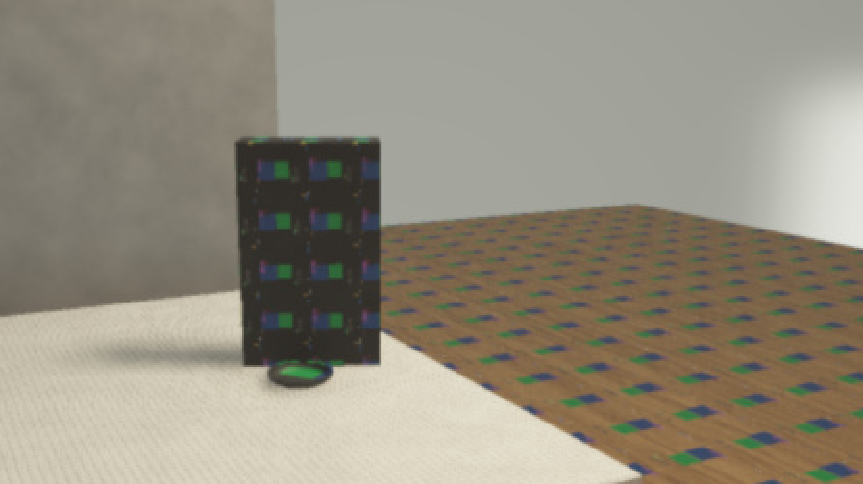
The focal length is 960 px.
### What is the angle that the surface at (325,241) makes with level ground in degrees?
90

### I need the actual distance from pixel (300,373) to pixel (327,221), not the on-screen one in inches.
6.6

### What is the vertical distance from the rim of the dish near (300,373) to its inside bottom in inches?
0.3

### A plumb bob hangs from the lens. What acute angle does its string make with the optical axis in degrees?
79

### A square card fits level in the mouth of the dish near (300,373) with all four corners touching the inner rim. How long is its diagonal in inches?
2.6

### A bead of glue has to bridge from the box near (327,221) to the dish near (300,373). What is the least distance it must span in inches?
0.5

